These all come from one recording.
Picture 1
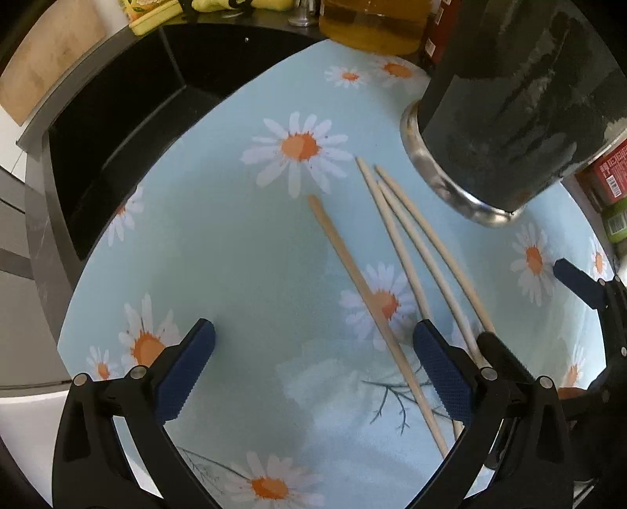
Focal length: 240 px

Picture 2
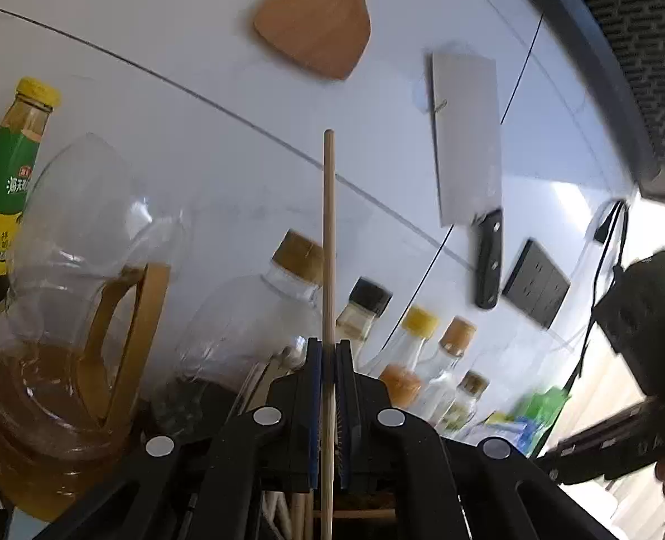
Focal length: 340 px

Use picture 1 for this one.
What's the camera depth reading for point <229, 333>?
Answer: roughly 112 mm
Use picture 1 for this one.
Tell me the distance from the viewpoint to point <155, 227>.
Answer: roughly 125 mm
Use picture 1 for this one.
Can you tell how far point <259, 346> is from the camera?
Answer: roughly 111 mm
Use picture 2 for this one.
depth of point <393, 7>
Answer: roughly 257 mm
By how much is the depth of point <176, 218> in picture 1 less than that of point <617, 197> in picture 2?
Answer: 392 mm
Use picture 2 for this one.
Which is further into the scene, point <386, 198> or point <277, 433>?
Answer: point <386, 198>
